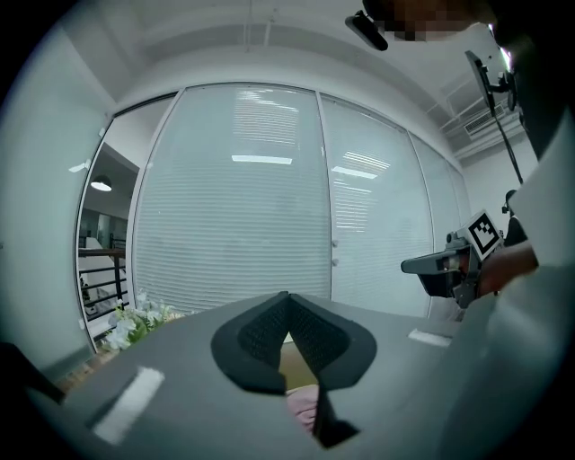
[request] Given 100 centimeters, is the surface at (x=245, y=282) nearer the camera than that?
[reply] Yes.
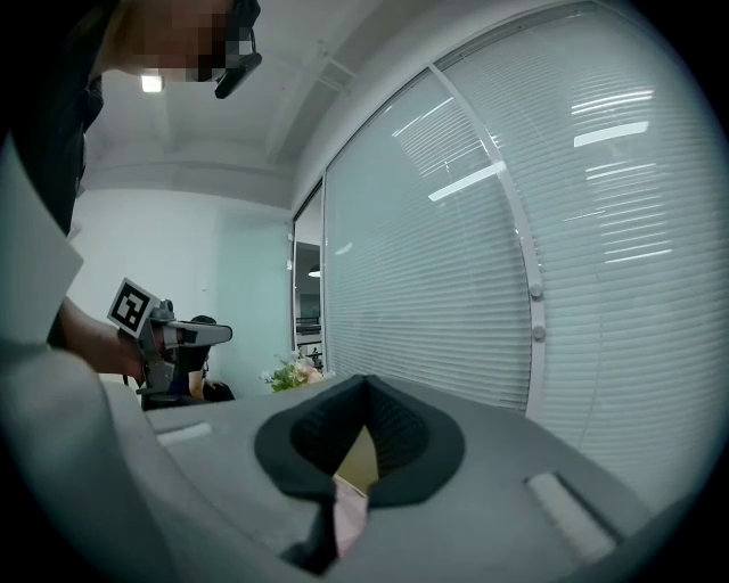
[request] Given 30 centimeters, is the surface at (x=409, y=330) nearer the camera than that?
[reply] No.
